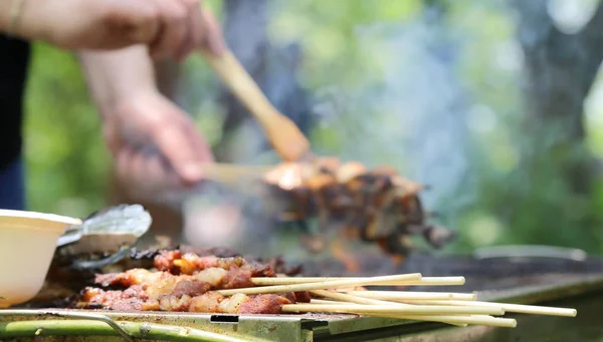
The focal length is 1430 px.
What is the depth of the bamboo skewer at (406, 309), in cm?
75.5
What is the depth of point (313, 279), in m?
0.794
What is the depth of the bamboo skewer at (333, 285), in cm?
79.5
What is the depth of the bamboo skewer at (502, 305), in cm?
75.7
